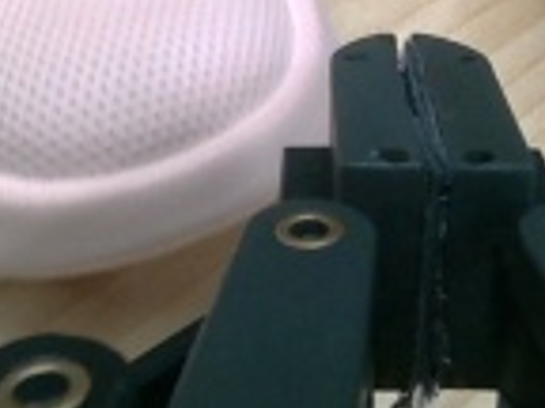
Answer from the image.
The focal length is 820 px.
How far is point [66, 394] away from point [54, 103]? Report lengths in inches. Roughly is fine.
Approximately 3 in
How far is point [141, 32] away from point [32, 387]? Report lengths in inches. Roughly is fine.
Approximately 4 in
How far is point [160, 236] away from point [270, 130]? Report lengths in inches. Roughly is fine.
Approximately 1 in
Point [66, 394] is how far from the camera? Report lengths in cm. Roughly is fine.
Approximately 6 cm
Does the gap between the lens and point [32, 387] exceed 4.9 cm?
Yep
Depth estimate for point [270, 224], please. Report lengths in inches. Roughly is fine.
Approximately 3 in
